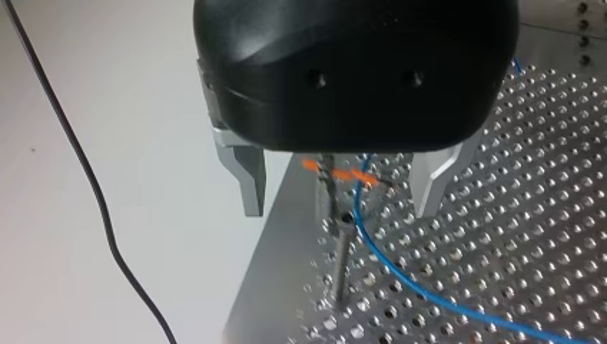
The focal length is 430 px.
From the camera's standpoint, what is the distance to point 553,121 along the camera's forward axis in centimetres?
41.2

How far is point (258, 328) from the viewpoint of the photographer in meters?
0.313

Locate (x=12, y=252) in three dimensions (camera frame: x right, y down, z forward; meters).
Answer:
(-0.238, 0.054, 0.351)

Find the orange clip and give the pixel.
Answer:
(337,172)

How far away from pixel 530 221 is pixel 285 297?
20.7 centimetres

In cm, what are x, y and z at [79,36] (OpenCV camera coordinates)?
(-25.6, -16.7, 48.8)

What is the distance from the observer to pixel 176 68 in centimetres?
45.7

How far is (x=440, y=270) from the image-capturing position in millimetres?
334

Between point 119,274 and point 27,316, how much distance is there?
6.9 cm

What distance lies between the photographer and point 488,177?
1.245ft

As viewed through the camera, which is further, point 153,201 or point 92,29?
point 92,29

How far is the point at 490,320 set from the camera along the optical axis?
1.012 ft

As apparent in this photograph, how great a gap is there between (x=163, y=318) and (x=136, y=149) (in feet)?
0.535

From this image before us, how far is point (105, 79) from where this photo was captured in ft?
1.478

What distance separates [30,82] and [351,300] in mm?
392

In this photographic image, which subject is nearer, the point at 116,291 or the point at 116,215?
the point at 116,291

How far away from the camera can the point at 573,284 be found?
328 mm

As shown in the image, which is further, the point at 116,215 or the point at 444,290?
the point at 116,215
